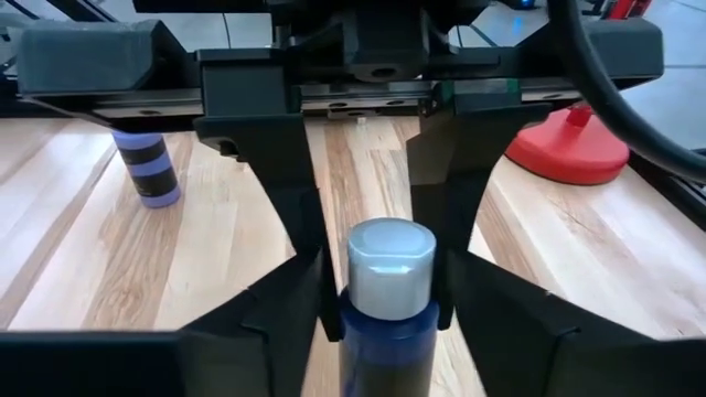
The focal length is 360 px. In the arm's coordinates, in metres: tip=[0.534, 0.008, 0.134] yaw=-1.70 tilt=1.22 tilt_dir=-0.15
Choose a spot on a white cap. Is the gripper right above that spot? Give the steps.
White cap: pixel (392, 259)
Spot straight below the gripper: (388, 261)
Gap right in the picture ≈ 0.000 m
Gap up in the picture ≈ -0.003 m
Picture right, in the arm's axes = (cos(yaw), sin(yaw)) = (cos(-1.70), sin(-1.70)) = (-0.129, -0.992)
Picture up, in the arm's axes = (-sin(yaw), cos(yaw)) = (0.992, -0.129)
Move = gap right × picture right + gap up × picture up = 0.000 × (-0.129, -0.992) + (-0.003) × (0.992, -0.129) = (-0.003, 0.000) m
New position = tip + move = (0.534, 0.008) + (-0.003, 0.000) = (0.531, 0.008) m
Length of the move = √((-0.003)² + 0.000²) = 0.003 m
Lined up (within 0.02 m)? 0.003 < 0.02, so yes
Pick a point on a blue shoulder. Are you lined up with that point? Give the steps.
Blue shoulder: pixel (388, 332)
Spot straight below the gripper: (388, 261)
Gap right in the picture ≈ 0.001 m
Gap up in the picture ≈ -0.015 m
Picture right, in the arm's axes = (cos(yaw), sin(yaw)) = (cos(-1.70), sin(-1.70)) = (-0.129, -0.992)
Picture up, in the arm's axes = (-sin(yaw), cos(yaw)) = (0.992, -0.129)
Move = gap right × picture right + gap up × picture up = 0.001 × (-0.129, -0.992) + (-0.015) × (0.992, -0.129) = (-0.015, 0.001) m
New position = tip + move = (0.534, 0.008) + (-0.015, 0.001) = (0.519, 0.009) m
Length of the move = √((-0.015)² + 0.001²) = 0.015 m
Lined up (within 0.02 m)? 0.015 < 0.02, so yes
